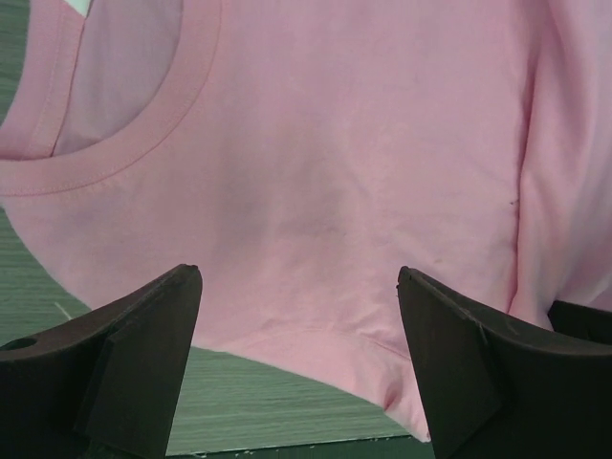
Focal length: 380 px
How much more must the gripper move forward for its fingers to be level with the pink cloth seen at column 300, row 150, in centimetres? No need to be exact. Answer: Roughly 9cm.
